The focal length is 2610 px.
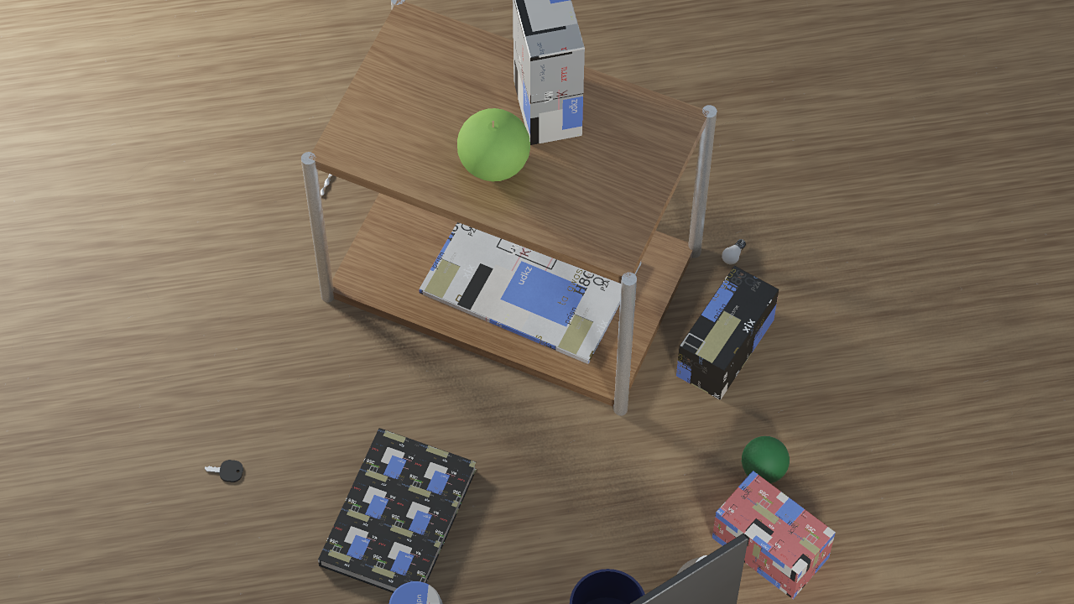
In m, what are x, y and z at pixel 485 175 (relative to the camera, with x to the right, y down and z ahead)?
(-0.057, -0.140, 2.883)

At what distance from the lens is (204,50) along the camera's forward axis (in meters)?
3.394

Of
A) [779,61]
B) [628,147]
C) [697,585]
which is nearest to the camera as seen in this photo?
[697,585]

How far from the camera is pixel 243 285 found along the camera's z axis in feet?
10.577

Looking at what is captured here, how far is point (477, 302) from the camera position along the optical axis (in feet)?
10.439

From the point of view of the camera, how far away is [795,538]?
117.24 inches

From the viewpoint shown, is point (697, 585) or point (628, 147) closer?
point (697, 585)

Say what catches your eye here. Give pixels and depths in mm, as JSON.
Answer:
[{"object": "box", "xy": [774, 533], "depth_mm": 2981}, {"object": "book", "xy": [397, 512], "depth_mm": 3053}]

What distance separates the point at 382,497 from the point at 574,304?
13.43 inches

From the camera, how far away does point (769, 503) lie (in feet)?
9.840

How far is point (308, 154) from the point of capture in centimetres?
293.9

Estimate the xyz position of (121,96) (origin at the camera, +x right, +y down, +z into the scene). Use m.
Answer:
(-0.536, -0.265, 3.359)

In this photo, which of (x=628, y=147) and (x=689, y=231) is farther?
(x=689, y=231)

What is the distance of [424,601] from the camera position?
114.19 inches

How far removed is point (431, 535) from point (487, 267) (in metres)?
0.362

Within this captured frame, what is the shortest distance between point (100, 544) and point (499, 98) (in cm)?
70.2

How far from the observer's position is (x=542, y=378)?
10.368 feet

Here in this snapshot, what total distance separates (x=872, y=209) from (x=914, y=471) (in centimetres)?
36.5
